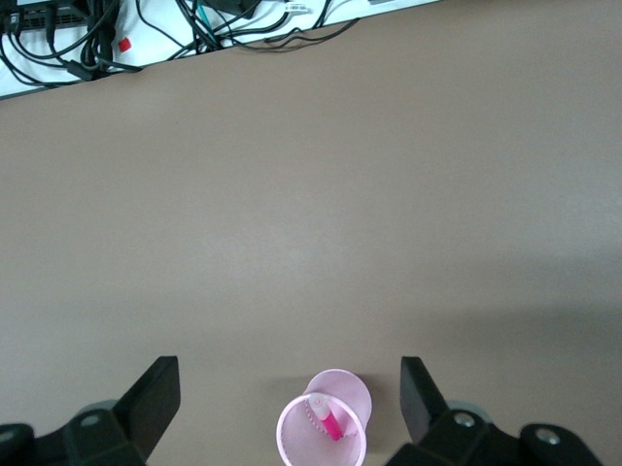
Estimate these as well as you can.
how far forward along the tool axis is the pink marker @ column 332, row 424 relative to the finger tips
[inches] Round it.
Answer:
10 inches
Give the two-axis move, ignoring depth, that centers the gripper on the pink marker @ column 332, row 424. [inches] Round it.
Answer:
1 inch right, 7 inches down
